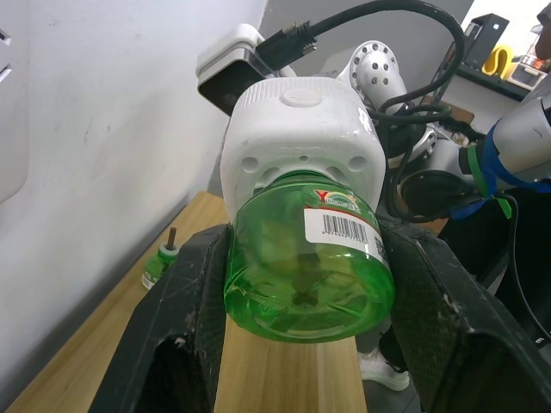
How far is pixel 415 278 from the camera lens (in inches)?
2.80

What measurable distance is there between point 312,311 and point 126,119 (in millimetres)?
289

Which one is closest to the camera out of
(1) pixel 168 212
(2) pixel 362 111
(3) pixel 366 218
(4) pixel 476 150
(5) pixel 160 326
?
(5) pixel 160 326

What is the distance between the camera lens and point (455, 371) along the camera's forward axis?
0.06 m

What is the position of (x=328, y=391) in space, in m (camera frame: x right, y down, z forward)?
(0.054, 0.184, 0.327)

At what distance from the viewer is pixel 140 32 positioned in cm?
28.7

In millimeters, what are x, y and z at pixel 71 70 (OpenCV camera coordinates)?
(-129, -85, 216)

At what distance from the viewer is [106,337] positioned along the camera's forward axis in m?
0.30

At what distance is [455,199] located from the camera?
32.0 cm

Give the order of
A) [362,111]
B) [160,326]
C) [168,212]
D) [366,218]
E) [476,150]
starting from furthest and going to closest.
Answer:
[168,212] > [476,150] > [362,111] > [366,218] > [160,326]

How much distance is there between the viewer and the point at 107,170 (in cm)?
30.4

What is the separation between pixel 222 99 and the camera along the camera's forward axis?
0.693ft

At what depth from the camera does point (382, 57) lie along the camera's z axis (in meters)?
0.29

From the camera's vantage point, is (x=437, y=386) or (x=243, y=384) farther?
(x=243, y=384)

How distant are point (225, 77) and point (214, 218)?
14.60 inches

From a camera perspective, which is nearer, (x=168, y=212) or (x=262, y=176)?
(x=262, y=176)

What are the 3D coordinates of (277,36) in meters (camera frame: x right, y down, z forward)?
(0.003, -0.094, 0.192)

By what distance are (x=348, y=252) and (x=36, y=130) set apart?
0.687 ft

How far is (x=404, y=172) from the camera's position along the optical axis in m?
0.32

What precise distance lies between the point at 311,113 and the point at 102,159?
24.5 centimetres

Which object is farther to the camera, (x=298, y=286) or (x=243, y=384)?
(x=243, y=384)

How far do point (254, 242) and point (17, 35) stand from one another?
6.71 inches

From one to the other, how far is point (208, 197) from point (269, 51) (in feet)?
1.43
